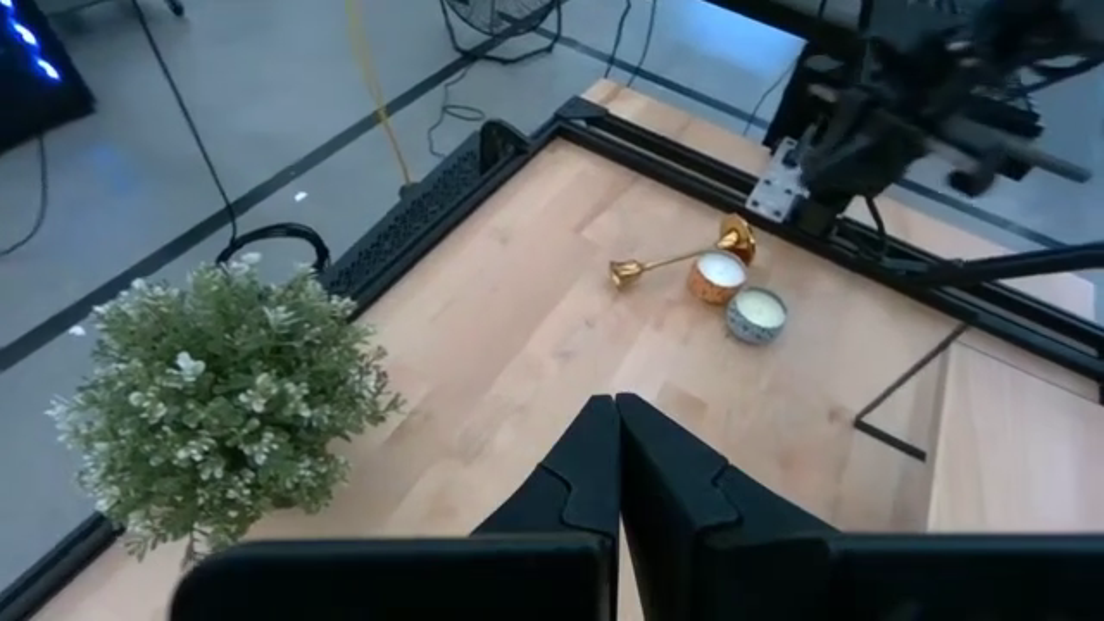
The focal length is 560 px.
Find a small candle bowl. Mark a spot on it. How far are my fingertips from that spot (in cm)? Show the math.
Where the fingertips would meet: at (607, 413), depth ≈ 11.0 cm
Small candle bowl: at (718, 269), depth ≈ 63.0 cm
Ahead = object depth - fingertip depth = 63.0 - 11.0 = 52.0 cm
Right of the fingertips ≈ 17.3 cm
Down from the fingertips ≈ -7.1 cm
Straight-line distance = √(ahead² + right² + down²) = √(52.0² + 17.3² + (-7.1)²) = 55.3 cm
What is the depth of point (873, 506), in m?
0.51
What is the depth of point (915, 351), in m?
0.63
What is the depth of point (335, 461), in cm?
34.6
